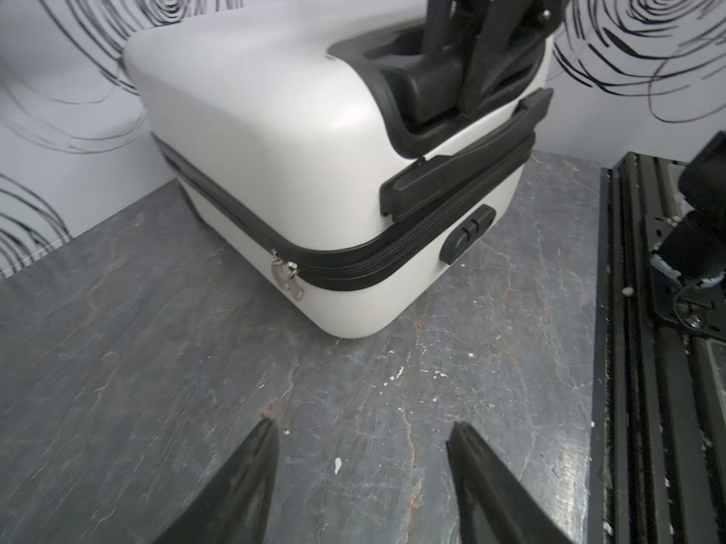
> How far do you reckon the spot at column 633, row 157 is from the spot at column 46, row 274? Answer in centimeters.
My estimate is 97.6 centimeters.
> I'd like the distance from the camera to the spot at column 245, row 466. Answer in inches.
The spot at column 245, row 466 sits about 2.9 inches away.
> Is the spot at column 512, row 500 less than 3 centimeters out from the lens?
no
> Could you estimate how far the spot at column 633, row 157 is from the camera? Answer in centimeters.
The camera is 56.1 centimeters from the spot at column 633, row 157.
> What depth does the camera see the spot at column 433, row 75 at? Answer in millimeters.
Somewhere near 172 millimeters.
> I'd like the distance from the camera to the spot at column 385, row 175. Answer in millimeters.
The spot at column 385, row 175 sits about 186 millimeters away.
